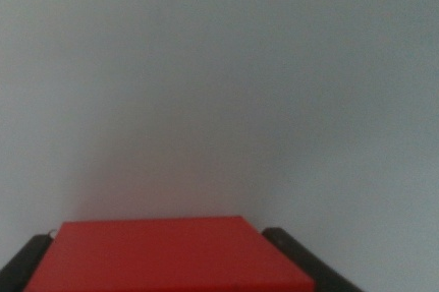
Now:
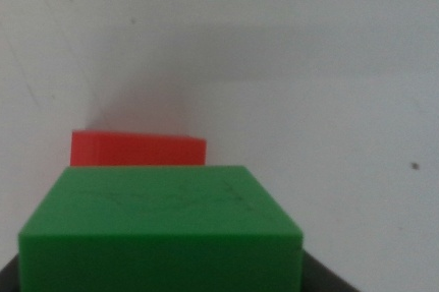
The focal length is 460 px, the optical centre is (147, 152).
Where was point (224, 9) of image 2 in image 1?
out of view
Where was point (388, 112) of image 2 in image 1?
out of view
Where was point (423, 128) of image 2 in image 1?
out of view
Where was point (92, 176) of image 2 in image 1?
moved
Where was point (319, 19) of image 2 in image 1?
out of view
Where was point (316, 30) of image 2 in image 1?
out of view
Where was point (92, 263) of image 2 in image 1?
moved
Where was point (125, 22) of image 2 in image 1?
out of view
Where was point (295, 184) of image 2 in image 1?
out of view
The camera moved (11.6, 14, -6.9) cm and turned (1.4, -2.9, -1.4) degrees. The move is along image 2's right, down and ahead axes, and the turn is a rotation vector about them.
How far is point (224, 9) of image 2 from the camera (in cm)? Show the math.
Same point in image 1: out of view, so can't triangulate
Estimated depth ≈ 21.1 cm
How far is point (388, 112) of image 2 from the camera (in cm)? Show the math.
Same point in image 1: out of view, so can't triangulate
Estimated depth ≈ 21.4 cm
